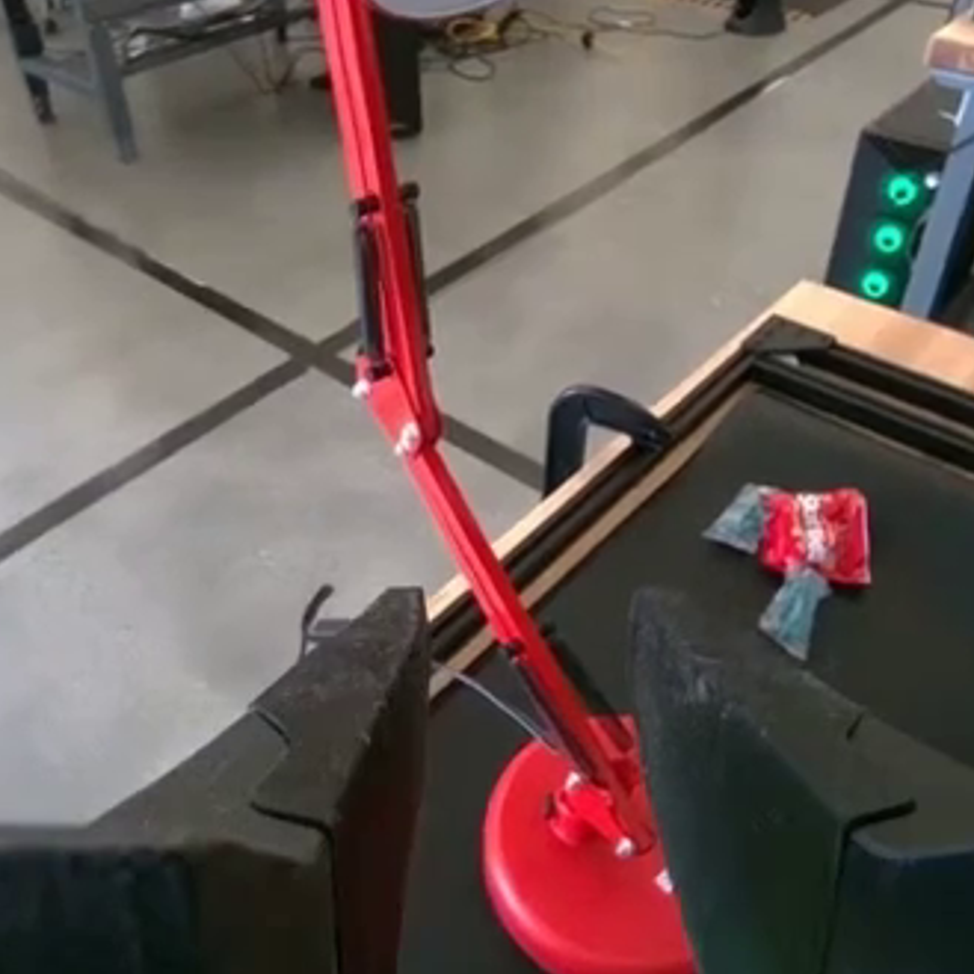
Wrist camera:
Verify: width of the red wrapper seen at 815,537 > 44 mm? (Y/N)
Y.
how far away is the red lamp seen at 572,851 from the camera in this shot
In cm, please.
I'd say 48.5 cm.
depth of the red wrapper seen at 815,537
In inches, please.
26.0 in.
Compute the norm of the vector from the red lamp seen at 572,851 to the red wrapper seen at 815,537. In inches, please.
About 11.7 in, straight-line.
